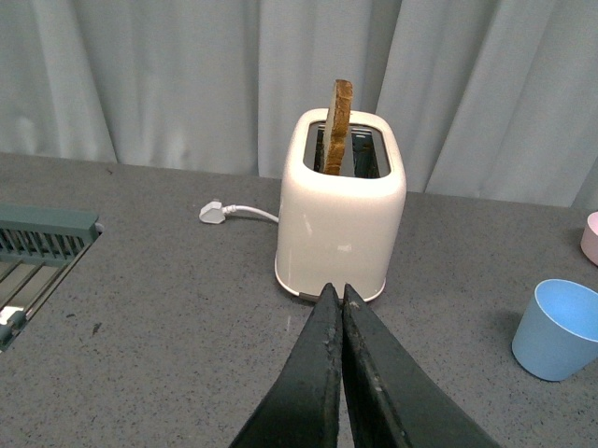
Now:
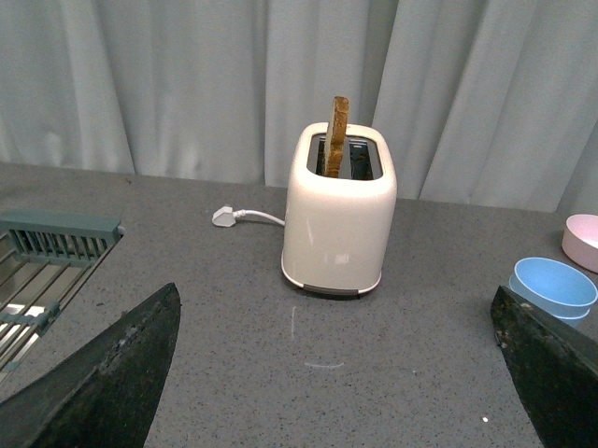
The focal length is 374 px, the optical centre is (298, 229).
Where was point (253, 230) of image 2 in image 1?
[245, 227]
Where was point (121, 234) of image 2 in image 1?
[99, 232]
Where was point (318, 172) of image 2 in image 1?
[316, 166]
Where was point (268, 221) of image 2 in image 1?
[261, 217]
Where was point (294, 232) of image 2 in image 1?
[289, 235]
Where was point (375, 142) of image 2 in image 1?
[380, 132]
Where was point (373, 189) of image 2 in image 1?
[379, 189]
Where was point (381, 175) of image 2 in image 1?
[389, 171]
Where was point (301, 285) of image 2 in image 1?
[296, 293]
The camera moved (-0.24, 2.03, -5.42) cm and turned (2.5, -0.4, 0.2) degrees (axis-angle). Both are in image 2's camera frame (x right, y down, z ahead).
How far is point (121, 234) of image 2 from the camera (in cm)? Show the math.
Same point in image 1: (99, 232)
Lens distortion: small
Without the rotation = (99, 232) rotated by (-2.5, 0.4, -0.2) degrees = (102, 249)
Shift in x = 102 - 121 = -19 px
Pixels from centre = 102 - 298 = -196 px
Depth = (focal length * move right - pixels from centre * move ahead) / shift = (374 * (-0.24) - (-196) * (-5.42)) / (-19) = (-89.76 - 1062.32) / (-19) = -1152.08 / (-19) = 60.6 cm
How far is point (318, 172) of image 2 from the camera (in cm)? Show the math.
Same point in image 1: (316, 166)
Lens distortion: small
Without the rotation = (316, 166) rotated by (-2.5, 0.4, -0.2) degrees = (318, 183)
Shift in y = 183 - 172 = 11 px
Pixels from centre = 183 - 229 = -46 px
Depth = (focal length * move down - pixels from centre * move ahead) / shift = (374 * 2.03 - (-46) * (-5.42)) / 11 = (759.22 - 249.32) / 11 = 509.9 / 11 = 46.4 cm
